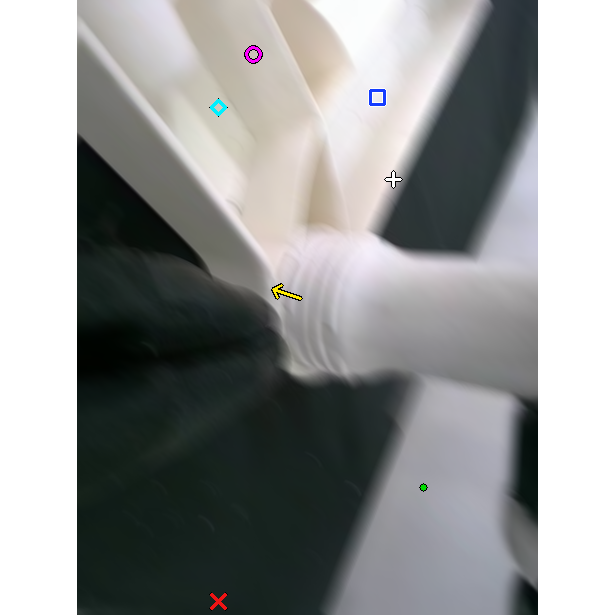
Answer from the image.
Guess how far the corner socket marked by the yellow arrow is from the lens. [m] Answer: about 0.148 meters
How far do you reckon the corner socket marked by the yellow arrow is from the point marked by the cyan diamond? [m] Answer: about 0.086 meters
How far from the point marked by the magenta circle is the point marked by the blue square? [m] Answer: about 0.145 meters
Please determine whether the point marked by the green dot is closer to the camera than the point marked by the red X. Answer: nope
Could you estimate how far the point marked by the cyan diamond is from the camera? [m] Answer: about 0.167 meters
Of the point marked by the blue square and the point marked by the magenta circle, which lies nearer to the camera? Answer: the point marked by the magenta circle
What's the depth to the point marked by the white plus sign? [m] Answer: about 0.215 meters
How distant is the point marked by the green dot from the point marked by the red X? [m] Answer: about 0.205 meters
